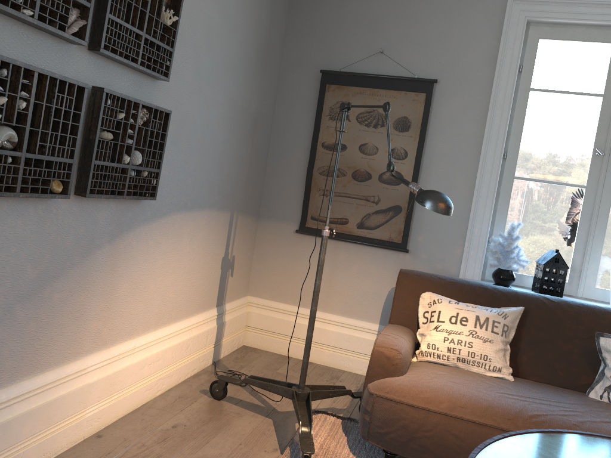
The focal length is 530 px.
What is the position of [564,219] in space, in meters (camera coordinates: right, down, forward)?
(1.60, -0.04, 3.28)

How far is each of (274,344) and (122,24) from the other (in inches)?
95.9

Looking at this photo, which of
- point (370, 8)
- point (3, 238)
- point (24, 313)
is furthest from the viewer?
point (370, 8)

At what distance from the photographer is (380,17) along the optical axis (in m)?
3.54

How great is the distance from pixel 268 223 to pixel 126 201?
1582 mm

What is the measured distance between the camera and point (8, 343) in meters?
1.82

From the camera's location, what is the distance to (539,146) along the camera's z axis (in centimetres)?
331

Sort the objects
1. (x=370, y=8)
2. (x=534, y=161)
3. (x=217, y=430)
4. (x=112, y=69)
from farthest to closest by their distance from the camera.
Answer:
1. (x=370, y=8)
2. (x=534, y=161)
3. (x=217, y=430)
4. (x=112, y=69)

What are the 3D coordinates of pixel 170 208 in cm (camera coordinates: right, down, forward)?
(-68, -9, 267)

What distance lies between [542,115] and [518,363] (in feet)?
5.13

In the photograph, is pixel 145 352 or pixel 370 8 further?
pixel 370 8

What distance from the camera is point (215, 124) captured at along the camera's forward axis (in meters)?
2.96

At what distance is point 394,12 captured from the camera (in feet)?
11.5

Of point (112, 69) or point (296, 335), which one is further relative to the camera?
point (296, 335)

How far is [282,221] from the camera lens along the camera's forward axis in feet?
12.4

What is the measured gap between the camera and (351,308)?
143 inches

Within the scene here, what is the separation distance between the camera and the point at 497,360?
2552 mm

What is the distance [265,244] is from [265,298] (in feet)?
1.29

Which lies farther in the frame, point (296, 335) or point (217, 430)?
point (296, 335)

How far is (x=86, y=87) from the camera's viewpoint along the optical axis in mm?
1861

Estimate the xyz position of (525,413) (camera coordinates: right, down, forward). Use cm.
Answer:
(90, 77, 216)

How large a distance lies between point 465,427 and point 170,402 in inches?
57.5

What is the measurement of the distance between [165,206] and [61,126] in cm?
84
